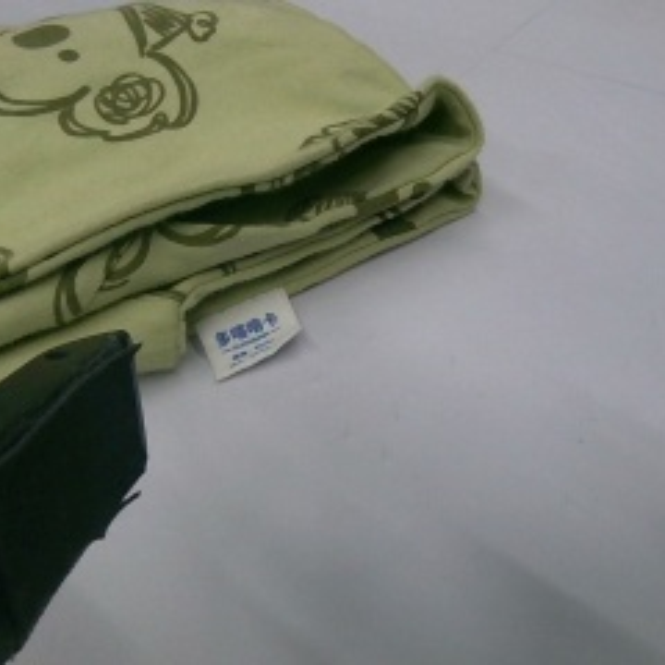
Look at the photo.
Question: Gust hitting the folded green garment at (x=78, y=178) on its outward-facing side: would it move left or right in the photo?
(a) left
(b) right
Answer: b

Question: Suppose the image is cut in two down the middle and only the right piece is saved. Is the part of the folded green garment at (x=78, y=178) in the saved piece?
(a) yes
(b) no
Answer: b

